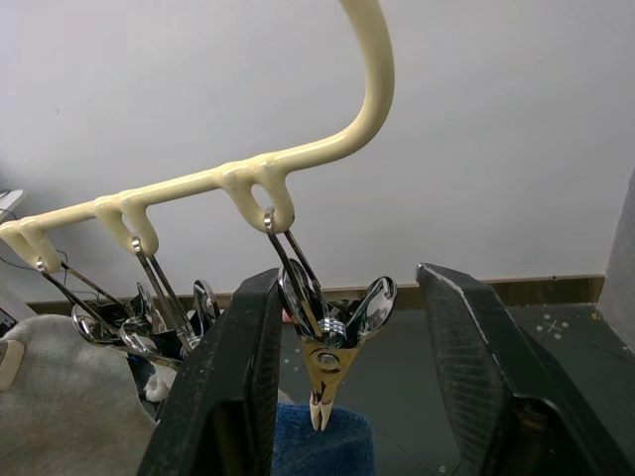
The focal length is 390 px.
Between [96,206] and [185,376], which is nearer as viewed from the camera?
[185,376]

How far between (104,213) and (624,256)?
3.288ft

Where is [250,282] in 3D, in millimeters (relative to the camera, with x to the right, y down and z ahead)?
(-16, 11, 93)

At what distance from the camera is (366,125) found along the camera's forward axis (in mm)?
87

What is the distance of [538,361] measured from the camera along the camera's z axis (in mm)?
63

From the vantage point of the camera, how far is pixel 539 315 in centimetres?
96.2

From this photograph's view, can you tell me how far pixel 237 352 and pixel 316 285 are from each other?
1.93 inches

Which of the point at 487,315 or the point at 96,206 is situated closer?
the point at 487,315

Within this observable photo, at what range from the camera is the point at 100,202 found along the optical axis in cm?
11.5

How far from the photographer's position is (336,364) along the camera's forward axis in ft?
0.384

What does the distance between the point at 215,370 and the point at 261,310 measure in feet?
0.052

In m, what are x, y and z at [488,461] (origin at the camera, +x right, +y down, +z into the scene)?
(0.029, 0.039, 0.065)

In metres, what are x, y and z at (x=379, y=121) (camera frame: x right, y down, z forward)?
(0.014, -0.026, 0.087)

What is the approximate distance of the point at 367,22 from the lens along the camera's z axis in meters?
0.062

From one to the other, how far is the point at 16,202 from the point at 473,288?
43.90 inches

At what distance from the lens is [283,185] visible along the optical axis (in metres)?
0.100

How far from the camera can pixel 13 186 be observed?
1.022 m

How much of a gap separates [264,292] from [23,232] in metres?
0.085

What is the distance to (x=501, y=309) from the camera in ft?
0.243
